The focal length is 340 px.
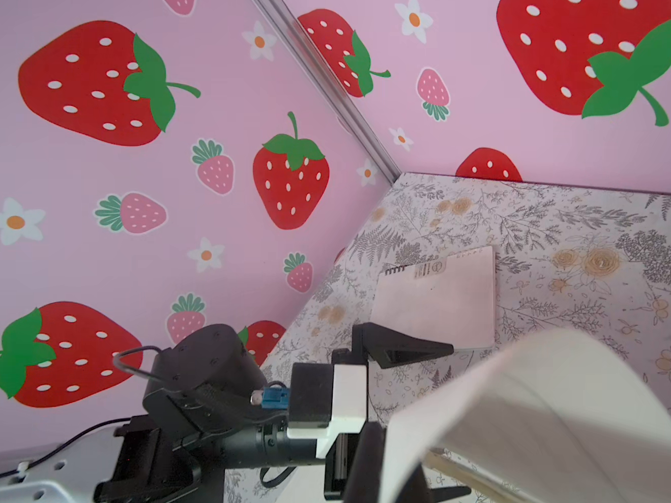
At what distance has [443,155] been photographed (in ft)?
2.220

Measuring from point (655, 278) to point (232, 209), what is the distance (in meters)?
0.682

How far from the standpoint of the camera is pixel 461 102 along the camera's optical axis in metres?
0.531

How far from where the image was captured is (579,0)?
316 mm

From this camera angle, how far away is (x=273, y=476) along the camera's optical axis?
1.794 ft

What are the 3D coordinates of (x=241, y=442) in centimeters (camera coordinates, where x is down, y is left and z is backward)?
(13.8, 7.1, -28.0)

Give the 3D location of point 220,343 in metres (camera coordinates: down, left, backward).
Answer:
(0.065, 0.085, -0.275)

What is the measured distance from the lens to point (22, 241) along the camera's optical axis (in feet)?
1.923

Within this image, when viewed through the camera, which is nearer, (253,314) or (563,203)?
(563,203)

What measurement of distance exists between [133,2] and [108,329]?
1.642 feet

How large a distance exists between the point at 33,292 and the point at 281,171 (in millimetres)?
437

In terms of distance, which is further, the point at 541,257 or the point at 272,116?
the point at 272,116

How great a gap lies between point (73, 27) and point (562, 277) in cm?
76.6

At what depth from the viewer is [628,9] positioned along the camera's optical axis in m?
0.291

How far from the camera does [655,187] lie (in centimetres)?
39.0

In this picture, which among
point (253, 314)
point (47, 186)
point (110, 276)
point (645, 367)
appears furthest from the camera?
point (253, 314)

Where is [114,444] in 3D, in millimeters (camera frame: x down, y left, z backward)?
(133, 160, -281)

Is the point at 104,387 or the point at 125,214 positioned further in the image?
the point at 104,387

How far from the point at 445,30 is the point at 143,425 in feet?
1.759

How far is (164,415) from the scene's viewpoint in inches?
10.64

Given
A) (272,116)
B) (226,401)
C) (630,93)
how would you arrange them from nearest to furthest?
(226,401) < (630,93) < (272,116)

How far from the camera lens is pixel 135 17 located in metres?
0.586

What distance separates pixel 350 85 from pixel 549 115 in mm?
413
